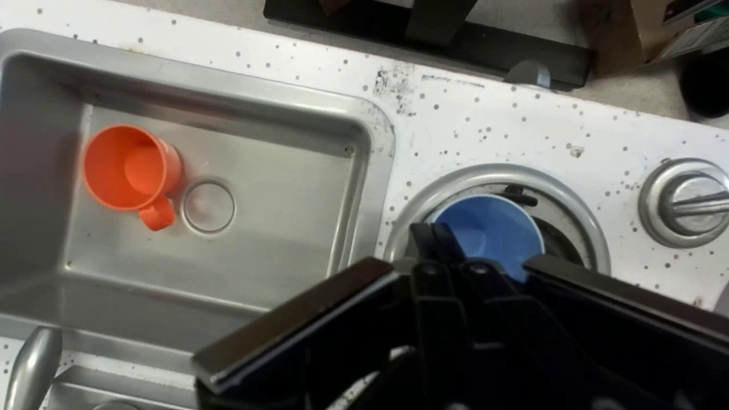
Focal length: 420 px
**Question:** How far from the camera would you say the orange-red cup is?
**Answer:** Estimated at 0.320 m.

**Question:** How far would I have to move to get from the orange-red cup at (132, 165) to the round drain at (208, 204) in a straight line?
**Answer:** Around 0.063 m, point to point.

**Question:** Any idea how wide the orange-red cup is?
**Answer:** About 0.062 m.

**Question:** The round drain at (208, 204): how wide?
**Answer:** I'd say 0.040 m.

